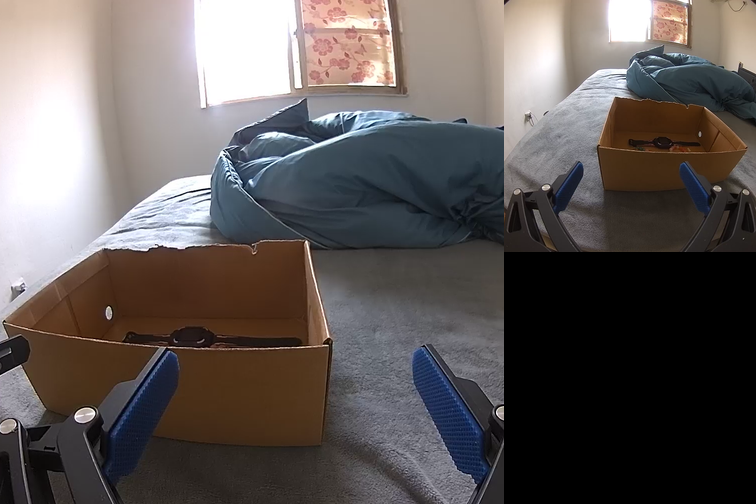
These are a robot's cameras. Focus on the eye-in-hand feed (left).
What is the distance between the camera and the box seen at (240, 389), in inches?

About 7.4 in

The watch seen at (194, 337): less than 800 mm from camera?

Yes

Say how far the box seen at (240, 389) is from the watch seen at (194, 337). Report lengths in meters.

About 0.180 m

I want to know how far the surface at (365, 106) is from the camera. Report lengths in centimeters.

About 181.0 cm

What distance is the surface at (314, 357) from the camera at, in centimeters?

About 16.9 cm

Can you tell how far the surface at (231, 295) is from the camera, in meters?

About 0.398 m

